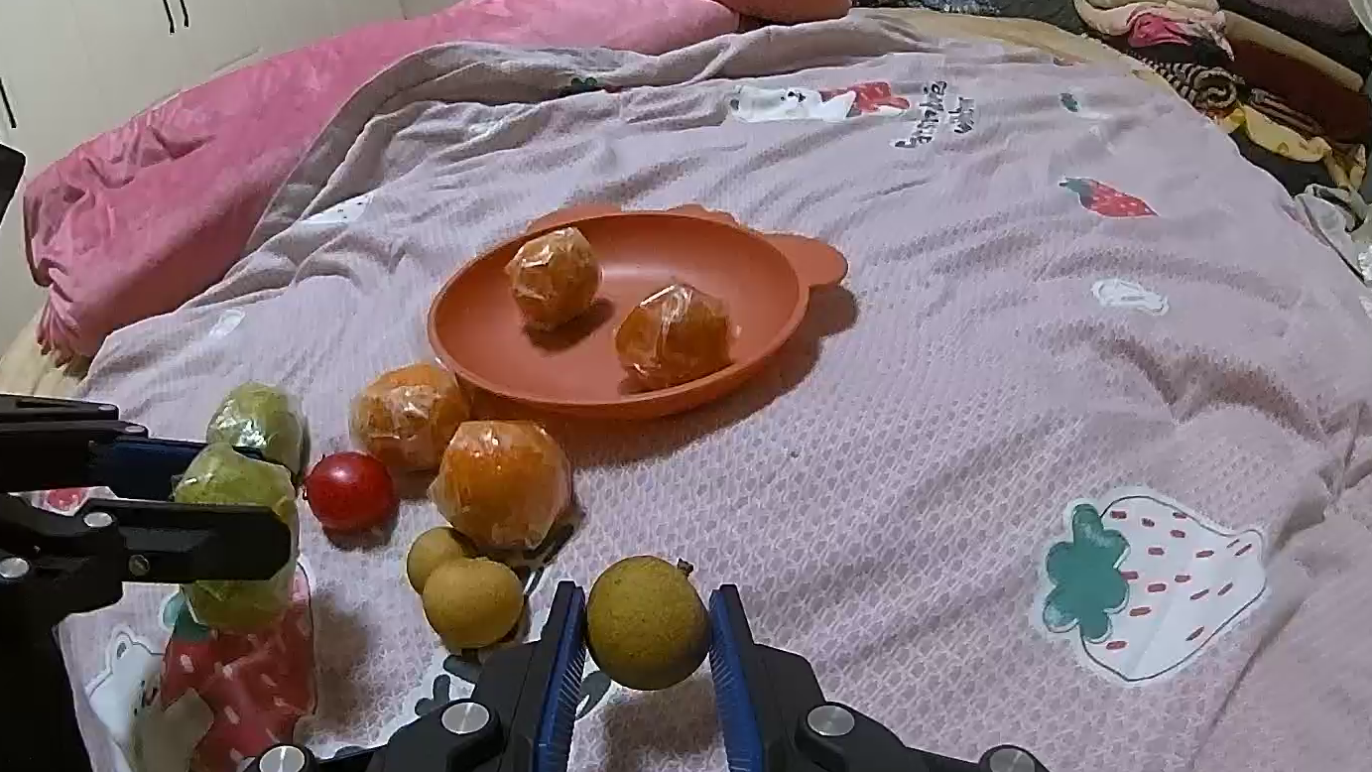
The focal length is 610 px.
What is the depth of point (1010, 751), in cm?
6.5
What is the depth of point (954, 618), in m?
0.126
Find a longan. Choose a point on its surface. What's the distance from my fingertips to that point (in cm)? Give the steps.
Where the fingertips would meet: at (651, 621), depth ≈ 12.9 cm
Longan: at (647, 620), depth ≈ 10.8 cm
Ahead = object depth - fingertip depth = 10.8 - 12.9 = -2.1 cm
Right of the fingertips ≈ -0.1 cm
Down from the fingertips ≈ -0.6 cm
Distance = sqrt(ahead^2 + right^2 + down^2) = sqrt((-2.1)^2 + (-0.1)^2 + (-0.6)^2) = 2.2 cm
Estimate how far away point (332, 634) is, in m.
0.167
